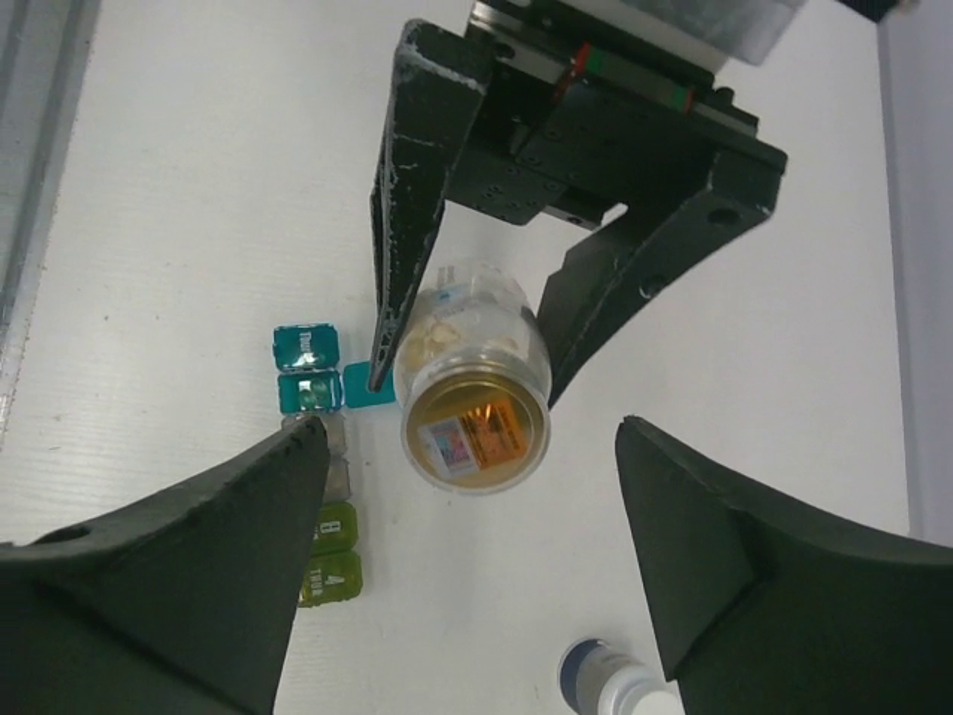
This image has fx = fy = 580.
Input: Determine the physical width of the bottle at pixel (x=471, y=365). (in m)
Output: 0.05 m
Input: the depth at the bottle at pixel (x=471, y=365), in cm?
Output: 15 cm
